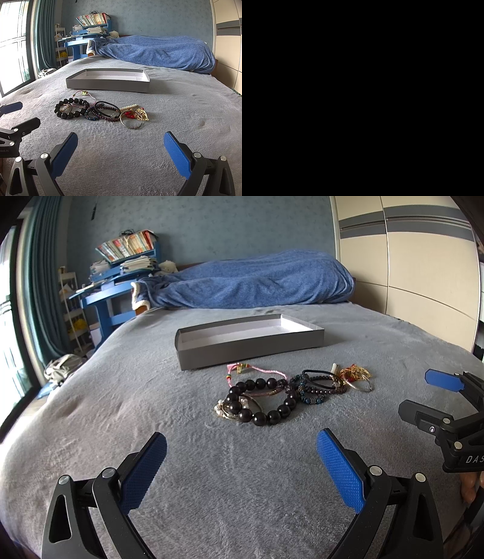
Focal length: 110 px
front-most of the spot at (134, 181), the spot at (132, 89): the spot at (134, 181)
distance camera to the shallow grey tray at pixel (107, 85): 33.4 centimeters
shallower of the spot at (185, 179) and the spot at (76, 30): the spot at (185, 179)
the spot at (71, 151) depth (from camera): 8.5 centimeters
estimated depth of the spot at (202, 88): 41.3 centimeters
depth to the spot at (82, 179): 9.6 centimeters
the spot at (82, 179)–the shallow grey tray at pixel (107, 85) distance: 27.6 centimeters
